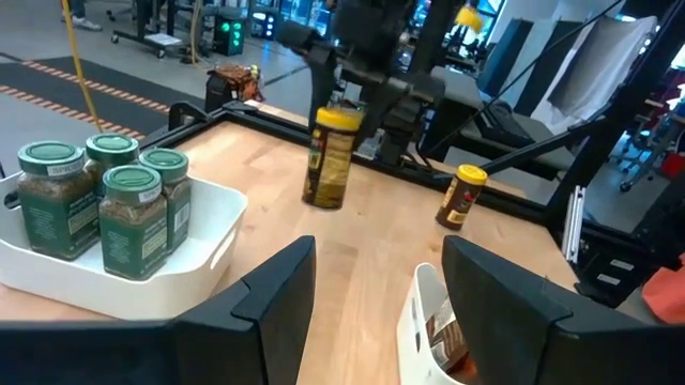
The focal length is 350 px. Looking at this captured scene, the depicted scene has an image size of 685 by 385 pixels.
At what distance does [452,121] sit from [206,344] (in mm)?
984

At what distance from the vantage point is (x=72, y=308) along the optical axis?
0.299 metres

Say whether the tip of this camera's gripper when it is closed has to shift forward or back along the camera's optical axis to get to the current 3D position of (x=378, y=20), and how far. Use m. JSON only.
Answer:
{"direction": "forward", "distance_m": 0.186}

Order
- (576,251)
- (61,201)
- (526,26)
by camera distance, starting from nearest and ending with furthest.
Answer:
(61,201)
(576,251)
(526,26)

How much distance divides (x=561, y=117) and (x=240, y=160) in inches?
167.44

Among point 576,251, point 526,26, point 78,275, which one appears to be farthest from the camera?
point 526,26

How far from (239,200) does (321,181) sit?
0.091 metres

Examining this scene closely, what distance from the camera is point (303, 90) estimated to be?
401.1 cm

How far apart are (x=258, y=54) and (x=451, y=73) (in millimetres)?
4385

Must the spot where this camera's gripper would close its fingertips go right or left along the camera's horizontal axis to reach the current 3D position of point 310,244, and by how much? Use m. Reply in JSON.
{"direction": "left", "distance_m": 0.020}

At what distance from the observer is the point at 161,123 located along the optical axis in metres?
2.540

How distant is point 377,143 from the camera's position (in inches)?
30.43

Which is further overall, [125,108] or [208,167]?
[125,108]

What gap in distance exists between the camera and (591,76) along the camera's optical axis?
3.701 meters

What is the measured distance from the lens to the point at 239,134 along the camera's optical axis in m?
0.702

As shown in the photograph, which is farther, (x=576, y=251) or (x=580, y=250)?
(x=580, y=250)

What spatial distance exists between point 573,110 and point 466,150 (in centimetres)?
367.6

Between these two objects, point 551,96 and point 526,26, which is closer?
point 551,96

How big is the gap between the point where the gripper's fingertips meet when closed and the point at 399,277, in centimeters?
36.6

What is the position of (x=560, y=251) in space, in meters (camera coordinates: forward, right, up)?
(0.643, 0.401, -0.104)

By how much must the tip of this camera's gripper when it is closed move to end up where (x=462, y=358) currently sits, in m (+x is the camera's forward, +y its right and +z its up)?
(0.182, 0.089, -0.119)

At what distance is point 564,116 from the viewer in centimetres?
385.4

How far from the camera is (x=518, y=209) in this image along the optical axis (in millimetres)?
727

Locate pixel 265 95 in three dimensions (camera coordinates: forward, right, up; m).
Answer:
(3.521, -0.808, 1.021)

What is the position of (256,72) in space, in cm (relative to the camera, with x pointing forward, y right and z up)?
(282.8, -72.9, 101.4)

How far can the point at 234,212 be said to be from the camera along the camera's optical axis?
0.380m

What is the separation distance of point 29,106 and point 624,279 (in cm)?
315.0
